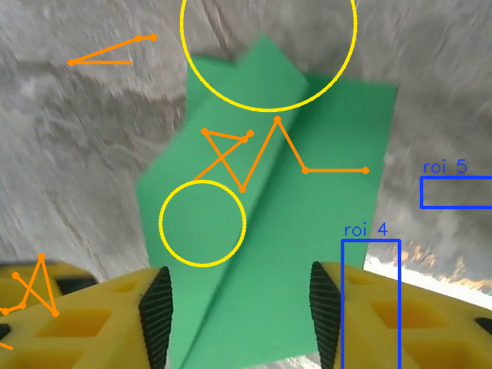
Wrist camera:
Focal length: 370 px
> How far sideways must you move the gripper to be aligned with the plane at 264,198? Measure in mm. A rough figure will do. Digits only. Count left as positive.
-10
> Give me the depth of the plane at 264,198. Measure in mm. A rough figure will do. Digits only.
150
